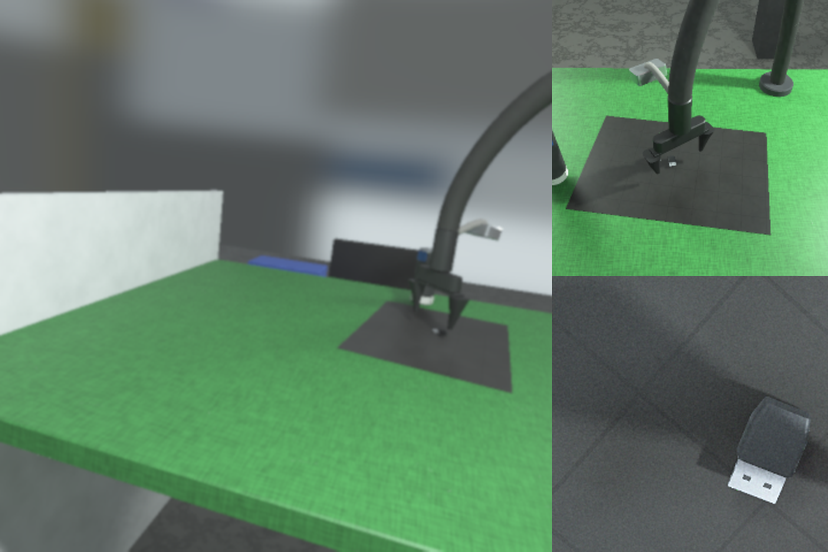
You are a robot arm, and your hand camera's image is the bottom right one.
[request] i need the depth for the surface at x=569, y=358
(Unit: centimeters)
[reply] Approx. 19.5 centimeters.
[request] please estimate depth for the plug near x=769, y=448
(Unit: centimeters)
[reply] Approx. 18.8 centimeters.
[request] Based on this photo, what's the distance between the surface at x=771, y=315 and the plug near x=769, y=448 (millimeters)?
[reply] Approx. 36 millimeters.
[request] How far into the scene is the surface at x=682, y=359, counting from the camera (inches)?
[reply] Approx. 7.6 inches.
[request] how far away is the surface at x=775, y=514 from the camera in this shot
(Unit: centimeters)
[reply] Approx. 20.3 centimeters.
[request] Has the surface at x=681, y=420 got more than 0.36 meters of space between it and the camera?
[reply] No.
